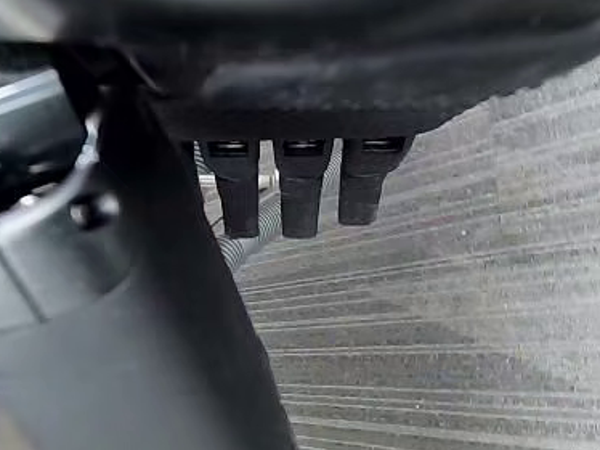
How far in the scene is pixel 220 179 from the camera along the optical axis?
0.139 metres

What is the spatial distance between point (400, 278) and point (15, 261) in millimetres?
697

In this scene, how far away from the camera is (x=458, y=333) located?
0.650 meters

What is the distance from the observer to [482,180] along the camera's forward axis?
0.659m

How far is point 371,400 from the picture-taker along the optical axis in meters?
0.717

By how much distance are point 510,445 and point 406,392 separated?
0.146 metres

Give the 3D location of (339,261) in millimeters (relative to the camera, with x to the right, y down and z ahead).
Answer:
(62, 61, 784)

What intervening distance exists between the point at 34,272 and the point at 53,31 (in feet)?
0.074

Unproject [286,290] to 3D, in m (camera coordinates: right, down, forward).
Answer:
(-0.025, 0.117, 0.845)

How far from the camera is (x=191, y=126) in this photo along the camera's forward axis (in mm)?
89

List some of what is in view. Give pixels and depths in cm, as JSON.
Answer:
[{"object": "carpet floor", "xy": [547, 365], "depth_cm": 58.0}]

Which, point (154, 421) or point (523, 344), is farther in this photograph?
point (523, 344)

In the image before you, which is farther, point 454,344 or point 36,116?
point 454,344

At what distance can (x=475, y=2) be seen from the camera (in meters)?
0.049

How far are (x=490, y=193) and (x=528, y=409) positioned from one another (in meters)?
0.272

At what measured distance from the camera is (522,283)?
61.1 centimetres

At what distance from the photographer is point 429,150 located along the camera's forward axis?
2.337ft

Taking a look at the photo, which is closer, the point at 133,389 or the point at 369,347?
the point at 133,389
